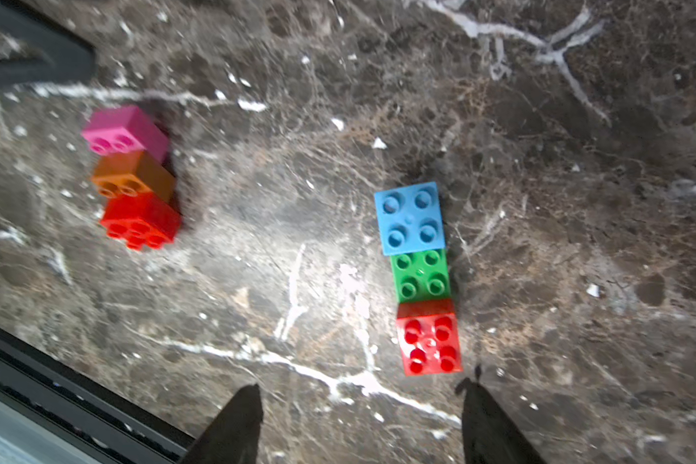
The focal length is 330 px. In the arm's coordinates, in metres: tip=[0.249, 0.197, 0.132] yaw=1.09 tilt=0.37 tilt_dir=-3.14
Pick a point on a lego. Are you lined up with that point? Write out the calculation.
Lego: pixel (420, 276)
Going straight down, the gripper lands at: (389, 276)
Offset right in the picture: about 0.019 m
Offset up in the picture: about 0.002 m
Picture right, in the arm's axes = (cos(yaw), sin(yaw)) = (cos(1.09), sin(1.09)) = (0.462, 0.887)
Picture up, in the arm's axes = (-sin(yaw), cos(yaw)) = (-0.887, 0.462)
Move = offset right * picture right + offset up * picture up = 0.019 * (0.462, 0.887) + 0.002 * (-0.887, 0.462) = (0.007, 0.018) m
New position = tip + move = (0.249, 0.197) + (0.007, 0.018) = (0.256, 0.215) m
Length of the move = sqrt(0.007^2 + 0.018^2) = 0.019 m
Lined up (within 0.02 m)? 0.019 < 0.02, so yes
